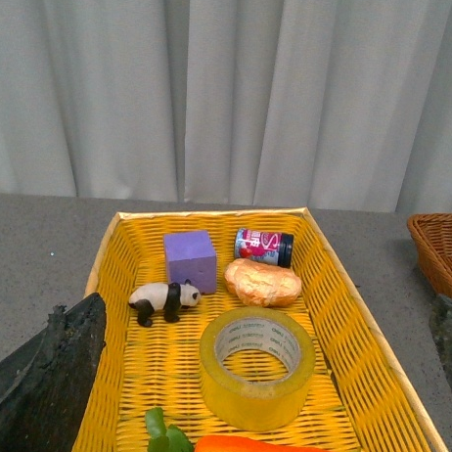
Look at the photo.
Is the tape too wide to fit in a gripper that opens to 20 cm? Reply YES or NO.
NO.

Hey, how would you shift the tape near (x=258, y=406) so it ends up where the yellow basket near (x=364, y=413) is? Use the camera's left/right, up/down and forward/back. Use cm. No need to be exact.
10 cm right, then 2 cm down, then 2 cm forward.

